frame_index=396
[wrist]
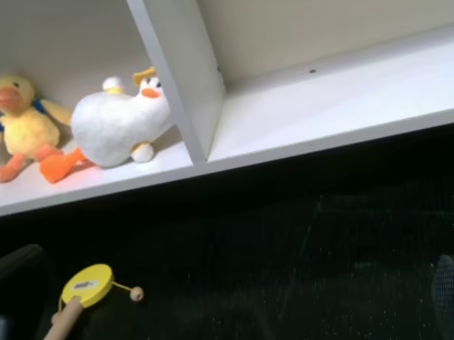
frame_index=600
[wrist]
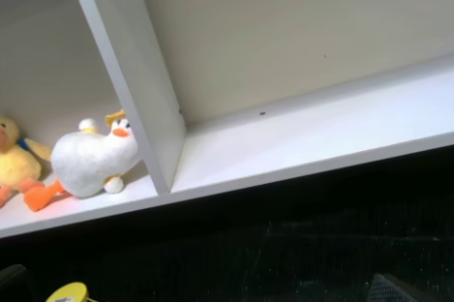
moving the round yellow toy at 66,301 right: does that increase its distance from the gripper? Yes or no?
No.

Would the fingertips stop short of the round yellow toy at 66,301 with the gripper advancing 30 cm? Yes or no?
No.

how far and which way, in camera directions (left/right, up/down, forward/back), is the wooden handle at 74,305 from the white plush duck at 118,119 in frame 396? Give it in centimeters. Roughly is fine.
4 cm to the left, 17 cm down, 1 cm back.

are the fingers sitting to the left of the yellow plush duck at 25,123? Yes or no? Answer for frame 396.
No.

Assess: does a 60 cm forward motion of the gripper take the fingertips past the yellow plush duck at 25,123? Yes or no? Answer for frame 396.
Yes.

